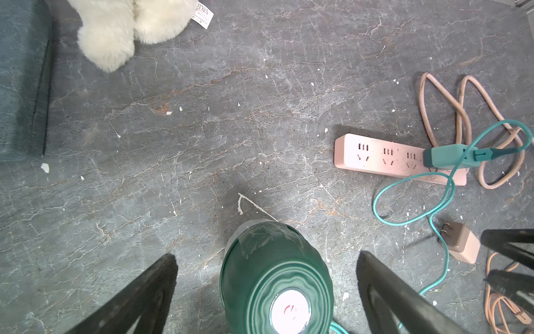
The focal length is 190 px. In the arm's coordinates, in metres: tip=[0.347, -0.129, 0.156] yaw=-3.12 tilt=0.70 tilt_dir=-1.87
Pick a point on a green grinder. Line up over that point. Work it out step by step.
Green grinder: pixel (274, 274)
Going straight down, the gripper lands at: (249, 242)
Error right in the picture ≈ 0.013 m
Error up in the picture ≈ -0.014 m
Picture right, in the arm's axes = (cos(yaw), sin(yaw)) = (cos(-3.12), sin(-3.12)) = (-1.000, -0.022)
Picture up, in the arm's axes = (-sin(yaw), cos(yaw)) = (0.022, -1.000)
Move = error right * picture right + error up * picture up = 0.013 * (-1.000, -0.022) + (-0.014) * (0.022, -1.000) = (-0.013, 0.014) m
Goal = tip + move = (0.347, -0.129) + (-0.013, 0.014) = (0.334, -0.115) m
Distance to move = sqrt((-0.013)^2 + 0.014^2) = 0.019 m
Lined up before the move (within 0.02 m)? 0.019 < 0.02, so yes
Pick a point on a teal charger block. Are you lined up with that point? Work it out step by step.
Teal charger block: pixel (445, 156)
Going straight down, the gripper lands at: (249, 242)
Error right in the picture ≈ 0.275 m
Error up in the picture ≈ 0.082 m
Picture right, in the arm's axes = (cos(yaw), sin(yaw)) = (cos(-3.12), sin(-3.12)) = (-1.000, -0.022)
Picture up, in the arm's axes = (-sin(yaw), cos(yaw)) = (0.022, -1.000)
Move = error right * picture right + error up * picture up = 0.275 * (-1.000, -0.022) + 0.082 * (0.022, -1.000) = (-0.273, -0.088) m
Goal = tip + move = (0.347, -0.129) + (-0.273, -0.088) = (0.074, -0.217) m
Distance to move = sqrt((-0.273)^2 + (-0.088)^2) = 0.287 m
Lined up (within 0.02 m)? 0.287 >= 0.02, so no
